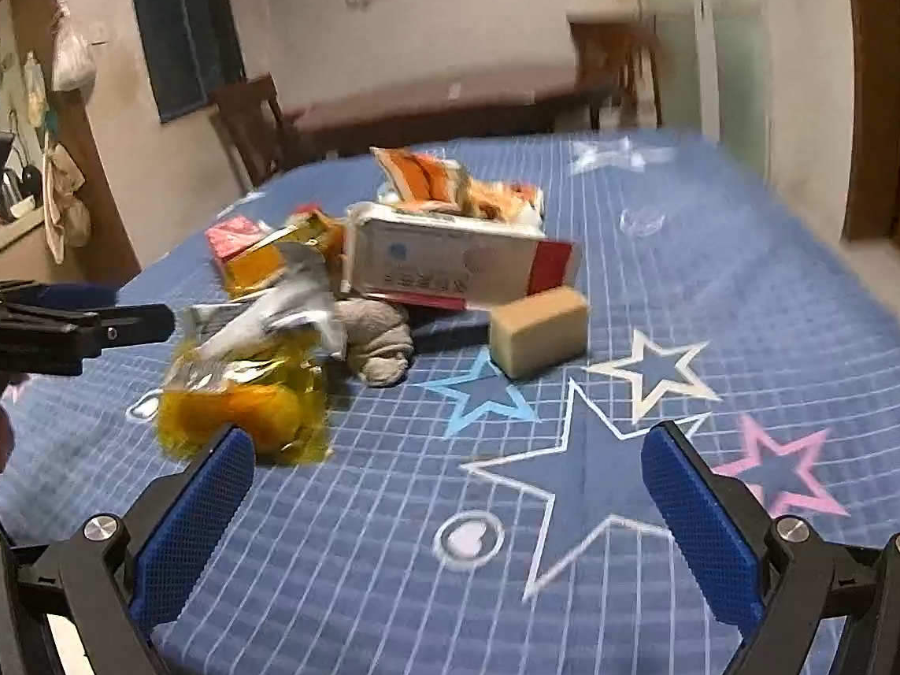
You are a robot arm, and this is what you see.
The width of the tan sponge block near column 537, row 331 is 3.5 cm.
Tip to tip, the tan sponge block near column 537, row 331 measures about 5.2 cm.
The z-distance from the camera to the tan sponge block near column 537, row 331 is 22.8 cm.
